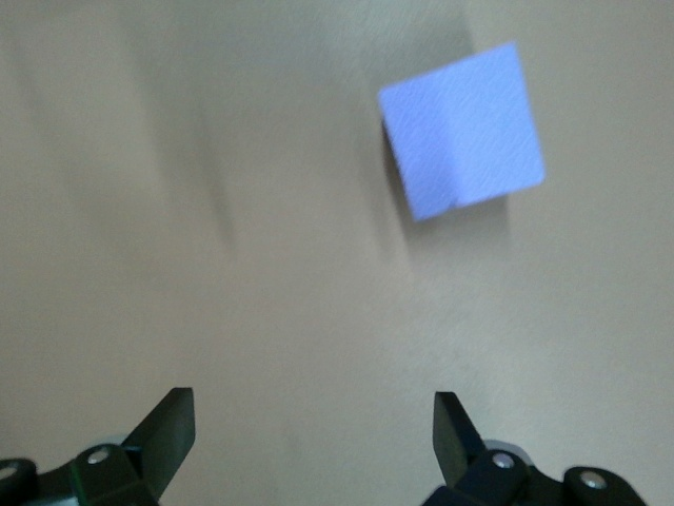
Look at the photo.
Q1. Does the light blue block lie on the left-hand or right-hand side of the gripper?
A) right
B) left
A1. A

